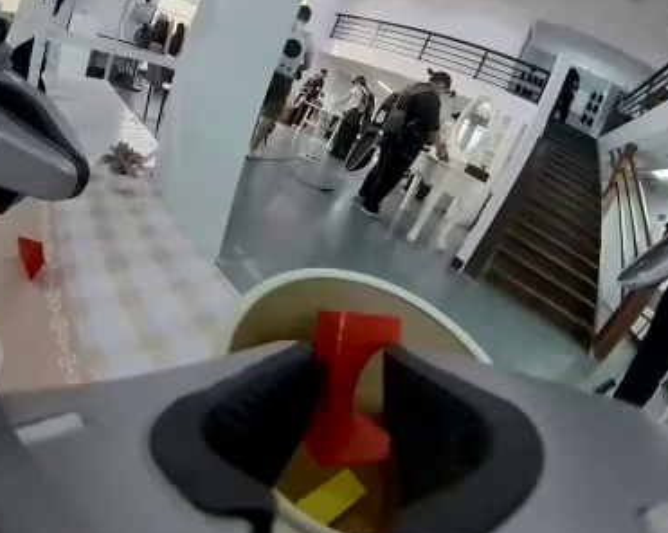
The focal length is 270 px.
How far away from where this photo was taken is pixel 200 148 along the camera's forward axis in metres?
0.786

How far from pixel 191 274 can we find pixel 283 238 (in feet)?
4.505

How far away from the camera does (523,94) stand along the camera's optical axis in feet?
13.117

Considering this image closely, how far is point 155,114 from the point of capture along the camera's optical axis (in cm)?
247.5

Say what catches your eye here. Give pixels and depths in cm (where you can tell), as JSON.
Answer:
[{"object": "container", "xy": [315, 292], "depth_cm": 20.0}, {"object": "yellow block", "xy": [328, 494]}, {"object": "red block", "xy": [353, 382], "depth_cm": 11.5}]

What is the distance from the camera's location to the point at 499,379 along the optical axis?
75mm

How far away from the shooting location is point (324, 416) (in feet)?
0.388

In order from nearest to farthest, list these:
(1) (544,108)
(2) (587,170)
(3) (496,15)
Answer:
(1) (544,108), (2) (587,170), (3) (496,15)

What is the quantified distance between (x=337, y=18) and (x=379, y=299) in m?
7.794

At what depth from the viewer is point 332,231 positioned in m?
2.082

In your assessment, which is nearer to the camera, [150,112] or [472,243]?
[472,243]

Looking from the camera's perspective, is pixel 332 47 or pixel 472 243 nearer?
pixel 472 243

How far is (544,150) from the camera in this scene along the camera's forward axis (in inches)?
62.56

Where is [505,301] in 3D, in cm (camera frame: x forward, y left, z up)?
(206.4, -142.4, -34.4)

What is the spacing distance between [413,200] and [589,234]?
7.704ft

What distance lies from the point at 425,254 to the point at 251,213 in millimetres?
1501

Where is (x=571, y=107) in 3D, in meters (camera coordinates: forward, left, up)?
(3.709, -4.896, 3.042)

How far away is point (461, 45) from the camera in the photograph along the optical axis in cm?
411.7
